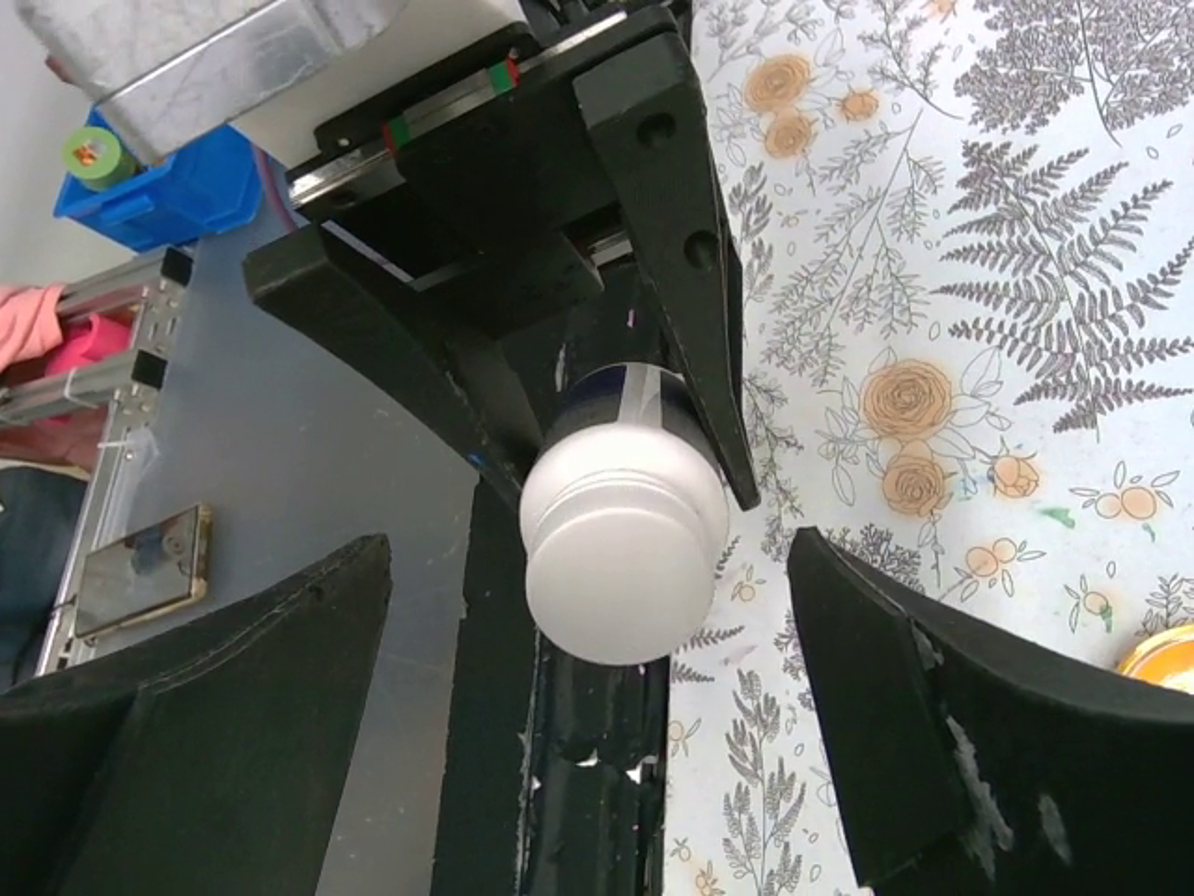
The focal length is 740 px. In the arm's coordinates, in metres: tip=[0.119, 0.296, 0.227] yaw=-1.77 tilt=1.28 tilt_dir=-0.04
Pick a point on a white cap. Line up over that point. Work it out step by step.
White cap: at (624, 514)
Spot straight below the gripper: (590, 550)
Error right in the picture: about 0.008 m
Error up in the picture: about 0.007 m
Picture right, in the arm's axes = (cos(yaw), sin(yaw)) = (cos(-1.77), sin(-1.77)) = (-0.198, -0.980)
Picture up, in the arm's axes = (-sin(yaw), cos(yaw)) = (0.980, -0.198)
Move = error right * picture right + error up * picture up = 0.008 * (-0.198, -0.980) + 0.007 * (0.980, -0.198) = (0.005, -0.009) m
New position = tip + move = (0.119, 0.296) + (0.005, -0.009) = (0.124, 0.287) m
Length of the move = sqrt(0.005^2 + (-0.009)^2) = 0.010 m
Lined up before moving (within 0.02 m)? 0.010 < 0.02, so yes
